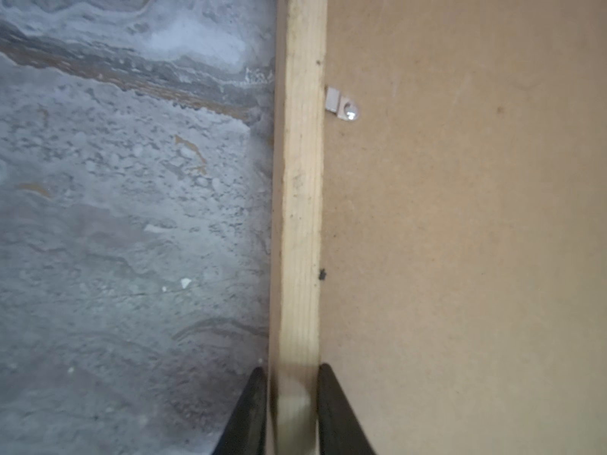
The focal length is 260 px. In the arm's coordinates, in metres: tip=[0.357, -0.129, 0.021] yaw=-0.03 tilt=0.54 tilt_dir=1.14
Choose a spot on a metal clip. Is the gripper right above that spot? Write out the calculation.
Metal clip: at (339, 103)
Spot straight below the gripper: (287, 382)
Error right in the image: about 0.022 m
Error up in the image: about 0.102 m
Image right, in the arm's axes = (cos(yaw), sin(yaw)) = (cos(-0.03), sin(-0.03)) = (1.000, -0.030)
Image up, in the arm's axes = (-sin(yaw), cos(yaw)) = (0.030, 1.000)
Move = error right * image right + error up * image up = 0.022 * (1.000, -0.030) + 0.102 * (0.030, 1.000) = (0.025, 0.101) m
New position = tip + move = (0.357, -0.129) + (0.025, 0.101) = (0.382, -0.028) m
Length of the move = sqrt(0.025^2 + 0.101^2) = 0.104 m
Lined up (within 0.02 m)? 0.104 >= 0.02, so no
